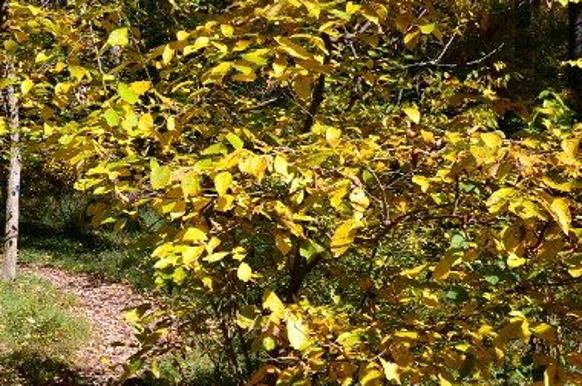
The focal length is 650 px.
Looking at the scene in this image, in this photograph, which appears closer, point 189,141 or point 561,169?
point 561,169

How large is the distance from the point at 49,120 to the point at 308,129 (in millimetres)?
1406

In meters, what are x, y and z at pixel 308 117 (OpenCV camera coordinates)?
(0.09, -0.42, 3.66)

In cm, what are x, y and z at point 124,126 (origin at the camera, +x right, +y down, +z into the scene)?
(-52, -21, 200)

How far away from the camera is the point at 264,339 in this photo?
222 cm

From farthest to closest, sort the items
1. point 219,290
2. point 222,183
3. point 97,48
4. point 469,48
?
point 469,48 > point 219,290 > point 97,48 > point 222,183

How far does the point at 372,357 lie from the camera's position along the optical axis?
235 cm

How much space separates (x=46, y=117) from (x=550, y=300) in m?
2.10

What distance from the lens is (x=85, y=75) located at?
2.53 metres

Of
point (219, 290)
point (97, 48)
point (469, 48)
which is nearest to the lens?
point (97, 48)

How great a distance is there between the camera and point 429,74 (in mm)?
6864

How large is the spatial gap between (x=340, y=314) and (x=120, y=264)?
34.1ft

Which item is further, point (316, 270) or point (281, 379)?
point (316, 270)

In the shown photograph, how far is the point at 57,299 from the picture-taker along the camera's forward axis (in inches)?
377

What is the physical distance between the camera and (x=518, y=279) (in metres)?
3.09

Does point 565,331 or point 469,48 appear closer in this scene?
point 565,331

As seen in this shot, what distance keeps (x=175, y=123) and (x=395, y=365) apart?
1.22 metres

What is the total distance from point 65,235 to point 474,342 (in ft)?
47.4

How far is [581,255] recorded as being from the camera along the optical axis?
1948 mm

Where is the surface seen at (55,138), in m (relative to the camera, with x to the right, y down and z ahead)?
(-0.95, -0.22, 2.55)

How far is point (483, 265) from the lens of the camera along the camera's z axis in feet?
12.6

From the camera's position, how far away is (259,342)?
223 cm

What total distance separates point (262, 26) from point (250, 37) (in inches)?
9.9
